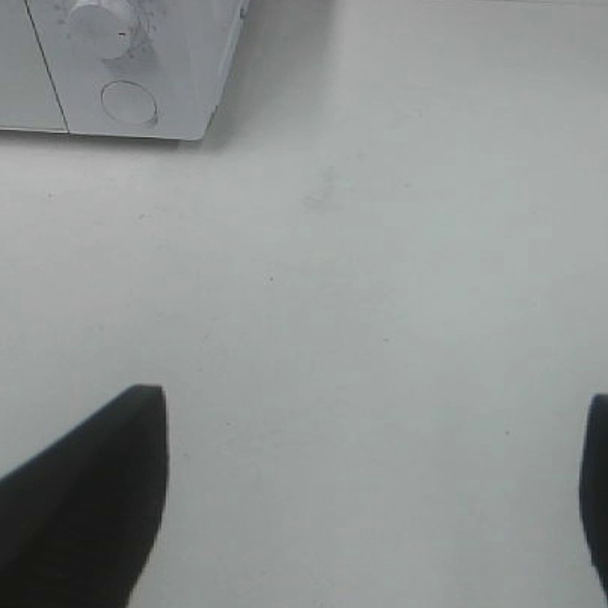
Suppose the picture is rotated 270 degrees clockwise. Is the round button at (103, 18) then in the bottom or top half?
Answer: bottom
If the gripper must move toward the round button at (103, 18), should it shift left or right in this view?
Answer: left
